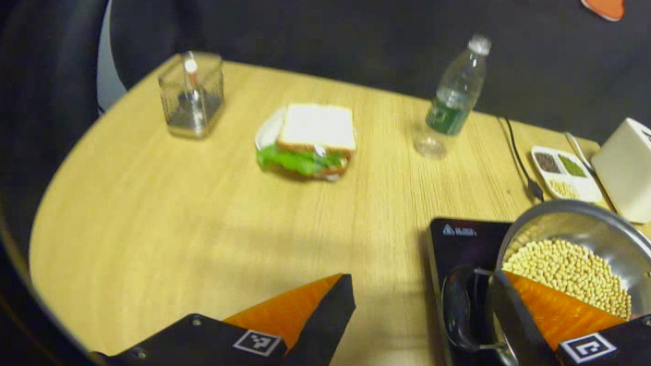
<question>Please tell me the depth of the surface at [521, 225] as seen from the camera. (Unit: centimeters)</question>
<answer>21.6</answer>
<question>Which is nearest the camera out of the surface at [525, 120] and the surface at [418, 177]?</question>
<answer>surface at [418, 177]</answer>
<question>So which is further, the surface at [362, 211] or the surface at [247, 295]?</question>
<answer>surface at [362, 211]</answer>
